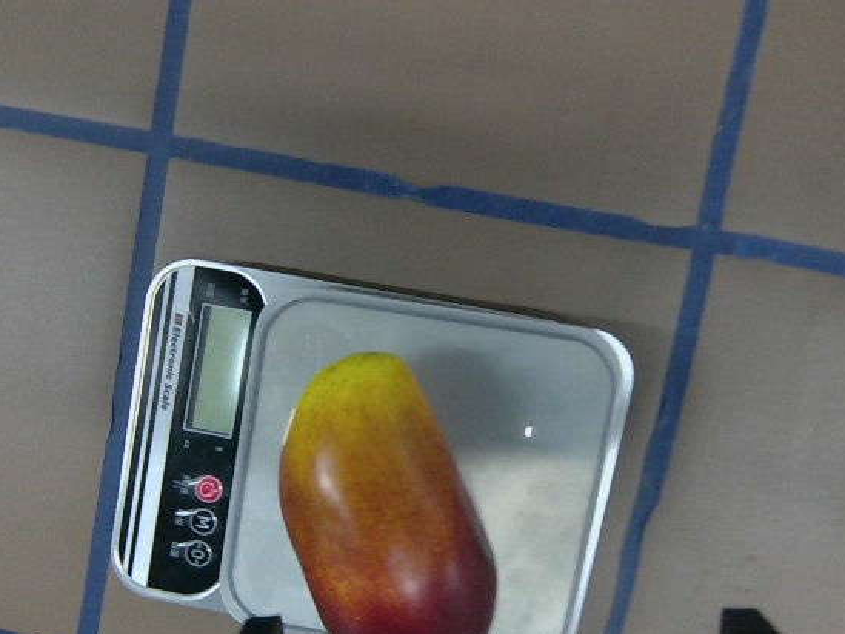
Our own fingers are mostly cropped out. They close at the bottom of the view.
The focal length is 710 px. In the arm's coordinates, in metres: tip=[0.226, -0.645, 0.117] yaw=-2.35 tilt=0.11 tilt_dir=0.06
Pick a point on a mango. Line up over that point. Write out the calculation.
Mango: pixel (384, 527)
Spot straight below the gripper: (500, 503)
Gap right in the image ≈ -0.036 m
Gap up in the image ≈ 0.007 m (measured in the arm's xy plane; from this camera angle, the point appears below the landing spot)
Image right, in the arm's axes = (cos(yaw), sin(yaw)) = (cos(-2.35), sin(-2.35)) = (-0.703, -0.711)
Image up, in the arm's axes = (-sin(yaw), cos(yaw)) = (0.711, -0.703)
Move = gap right × image right + gap up × image up = -0.036 × (-0.703, -0.711) + 0.007 × (0.711, -0.703) = (0.030, 0.021) m
New position = tip + move = (0.226, -0.645) + (0.030, 0.021) = (0.256, -0.624) m
Distance to move = √(0.030² + 0.021²) = 0.037 m
Lined up before the move (within 0.02 m)? 0.037 ≥ 0.02, so no
